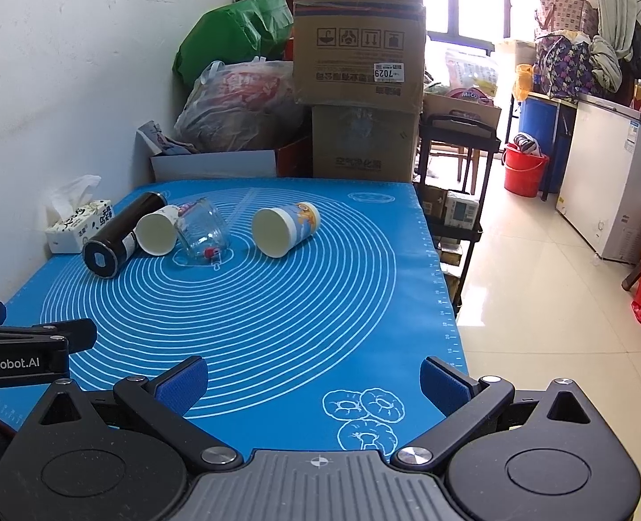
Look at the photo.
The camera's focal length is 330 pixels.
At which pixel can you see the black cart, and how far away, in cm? (454,230), 83.8 cm
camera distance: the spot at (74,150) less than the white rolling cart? I don't see any white rolling cart in this image.
